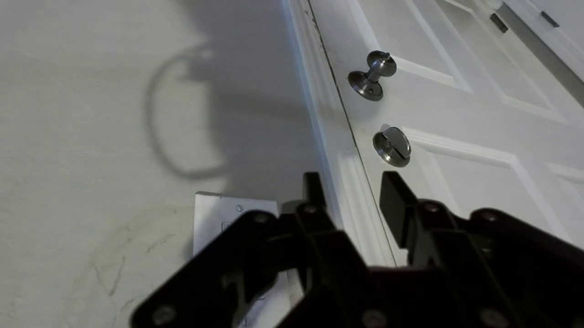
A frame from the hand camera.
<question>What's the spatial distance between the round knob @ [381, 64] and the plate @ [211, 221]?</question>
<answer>Close to 37.4 cm.</answer>
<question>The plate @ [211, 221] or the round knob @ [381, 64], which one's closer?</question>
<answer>It looks like the plate is nearer.</answer>
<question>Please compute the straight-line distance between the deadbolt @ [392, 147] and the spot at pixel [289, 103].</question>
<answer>Looks like 16.1 cm.</answer>
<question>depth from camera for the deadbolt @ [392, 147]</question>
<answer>Looks like 47.9 cm.</answer>
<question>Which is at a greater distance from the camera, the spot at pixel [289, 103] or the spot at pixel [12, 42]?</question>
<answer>The spot at pixel [289, 103] is deeper.</answer>
